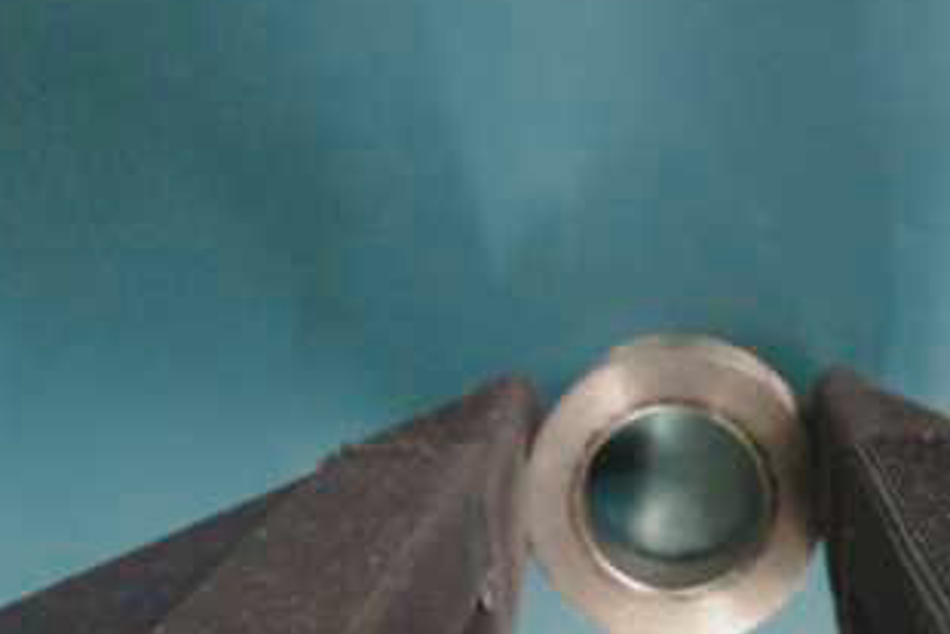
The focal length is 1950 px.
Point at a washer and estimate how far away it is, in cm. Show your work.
Location: (675, 494)
Edges: (529, 501), (807, 483)
Size in pixels = √((807 − 529)² + (501 − 483)²) = 279 px
True size ≈ 2.2 cm
Distance from the camera = focal length × true size ÷ size in pixels = 1950 × 2.2 ÷ 279 = 15.4 cm
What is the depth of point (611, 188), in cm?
16.4
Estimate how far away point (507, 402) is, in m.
0.154
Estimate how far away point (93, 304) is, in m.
0.164
